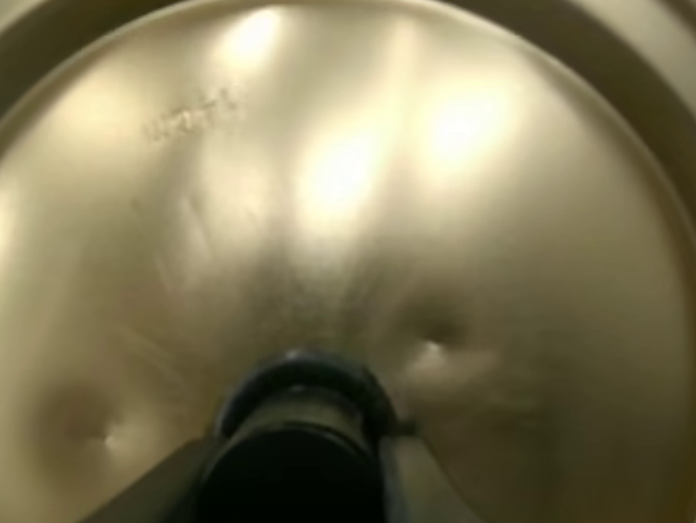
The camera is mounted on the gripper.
When the black knob at (290, 496) and point (178, 240) are compared by camera distance, the farther is point (178, 240).
The camera is separated from point (153, 299) by 15.3 cm.
Straight-line distance, point (501, 134) to the black knob at (290, 496): 7.8 cm.
From where the picture was taken, point (148, 230) is about 15.3 cm away.
From the lens, point (501, 134) is about 15.0 cm away.
Relative to the camera, point (171, 207) sits at a depth of 15.2 cm.
In camera coordinates, point (284, 44) has a depth of 15.1 cm.
The distance between the lens and point (399, 230) is 15.0 cm.
